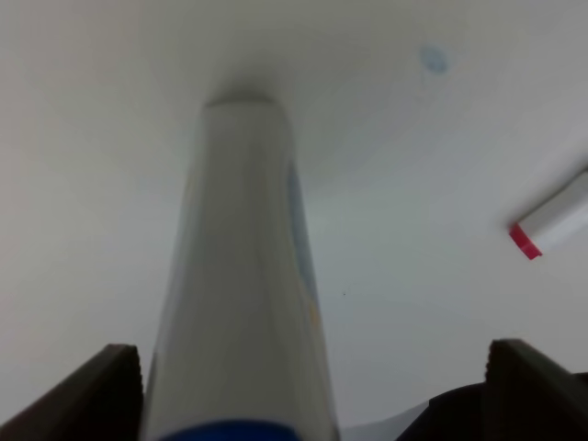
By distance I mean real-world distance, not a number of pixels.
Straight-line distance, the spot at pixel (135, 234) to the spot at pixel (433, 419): 7.0 inches.
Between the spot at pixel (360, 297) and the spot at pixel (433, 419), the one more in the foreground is the spot at pixel (360, 297).
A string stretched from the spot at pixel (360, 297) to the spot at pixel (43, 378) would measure 5.7 inches.
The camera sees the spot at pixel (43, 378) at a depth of 9.9 inches.
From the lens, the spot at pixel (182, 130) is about 7.7 inches away.
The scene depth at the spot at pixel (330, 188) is 8.3 inches.
